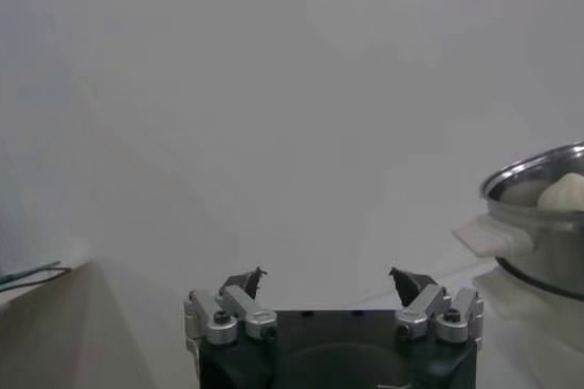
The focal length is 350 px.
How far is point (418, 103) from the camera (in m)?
0.64
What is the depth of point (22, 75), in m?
0.63
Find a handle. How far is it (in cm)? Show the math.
Position in the image: (493, 239)
Opposite edges: (455, 236), (529, 236)
Size in the image = 529 - 455 = 74 px
Physical size: about 7.0 cm
Distance = focal length * physical size / size in the image = 350 * 7.0 / 74 = 33.1 cm
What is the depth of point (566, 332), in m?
0.30
